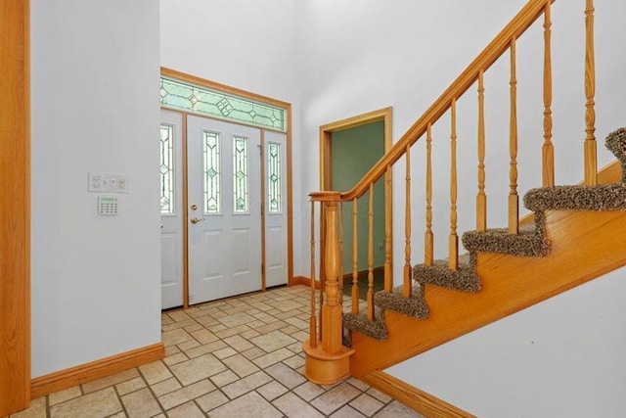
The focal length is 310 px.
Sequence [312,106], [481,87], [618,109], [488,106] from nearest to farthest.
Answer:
[481,87]
[618,109]
[488,106]
[312,106]

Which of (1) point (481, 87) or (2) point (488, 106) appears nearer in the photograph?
(1) point (481, 87)

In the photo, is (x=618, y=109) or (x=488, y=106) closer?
(x=618, y=109)

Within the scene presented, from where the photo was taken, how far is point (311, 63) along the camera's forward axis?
3.80m

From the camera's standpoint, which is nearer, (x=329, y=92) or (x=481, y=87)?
(x=481, y=87)

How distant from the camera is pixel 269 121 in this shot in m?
3.74

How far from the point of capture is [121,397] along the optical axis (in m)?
1.70

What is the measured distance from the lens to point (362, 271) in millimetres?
4453

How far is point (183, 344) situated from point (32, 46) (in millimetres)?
2099

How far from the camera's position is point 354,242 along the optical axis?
1875 mm

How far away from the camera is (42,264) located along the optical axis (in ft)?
5.70

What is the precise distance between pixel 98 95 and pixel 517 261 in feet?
7.89

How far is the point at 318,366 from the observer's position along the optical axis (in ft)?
6.00

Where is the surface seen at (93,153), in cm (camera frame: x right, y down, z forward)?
(-134, -34, 189)

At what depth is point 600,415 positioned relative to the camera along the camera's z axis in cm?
134

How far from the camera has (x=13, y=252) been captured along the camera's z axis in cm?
159

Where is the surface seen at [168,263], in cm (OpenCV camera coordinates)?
(-141, 53, 302)

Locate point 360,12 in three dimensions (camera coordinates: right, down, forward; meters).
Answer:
(0.49, -2.03, 3.20)

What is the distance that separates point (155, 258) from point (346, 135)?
2886 millimetres

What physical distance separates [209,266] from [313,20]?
3.13 metres

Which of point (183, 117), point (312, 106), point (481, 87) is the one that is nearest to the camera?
point (481, 87)

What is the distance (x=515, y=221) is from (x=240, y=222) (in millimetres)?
2810

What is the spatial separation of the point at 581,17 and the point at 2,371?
3848 mm
